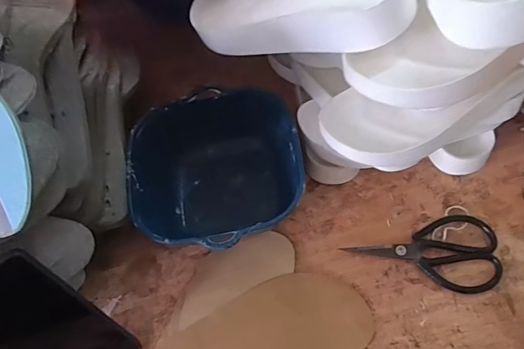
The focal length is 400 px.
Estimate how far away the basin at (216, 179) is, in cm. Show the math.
Opposite edges: (126, 172), (306, 172)
Physical size ≈ 21.0 cm
Size in pixels = 306 - 126 = 180 px
Distance from the camera = focal length × physical size / size in pixels = 400 × 21.0 / 180 = 46.7 cm
